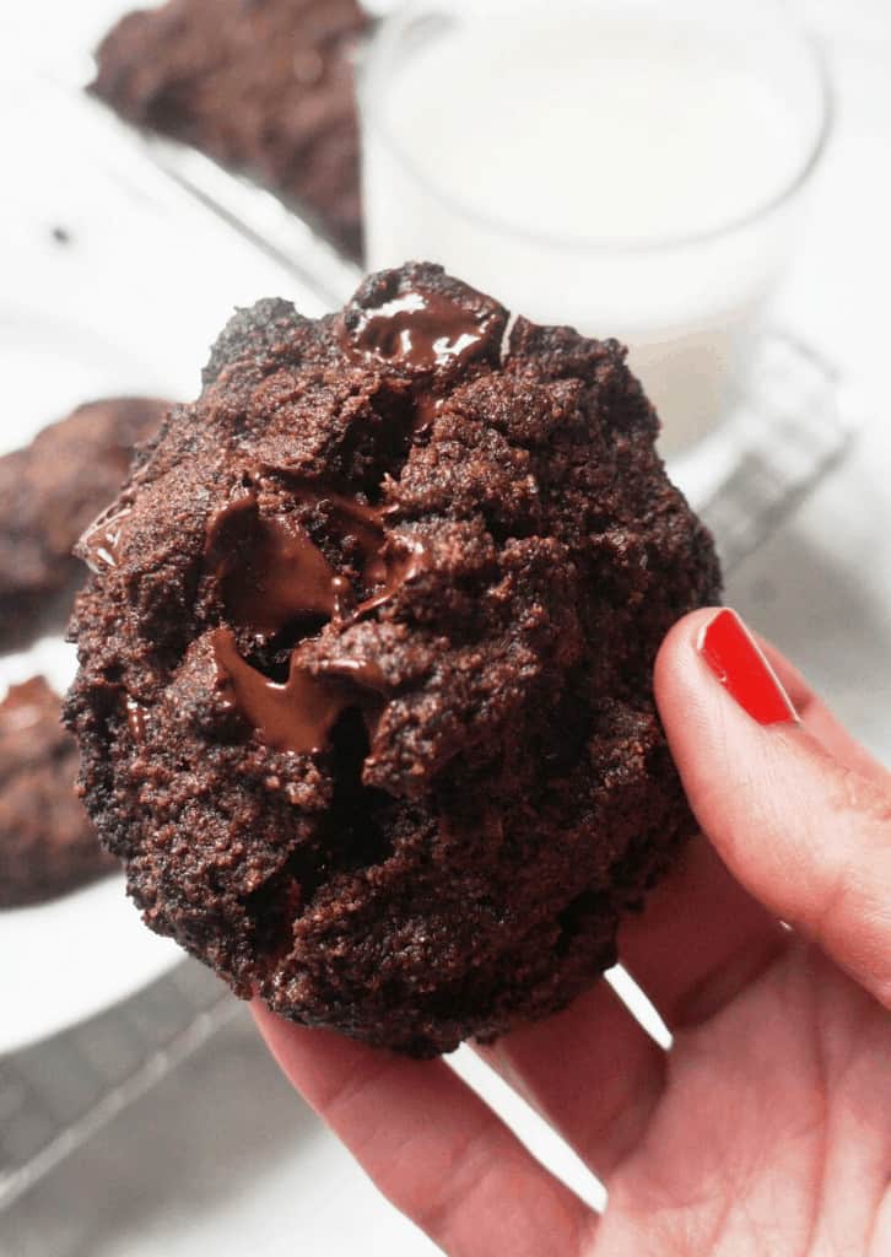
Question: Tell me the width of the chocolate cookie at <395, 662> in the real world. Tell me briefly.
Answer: About 9.0 centimeters, judging by the image.

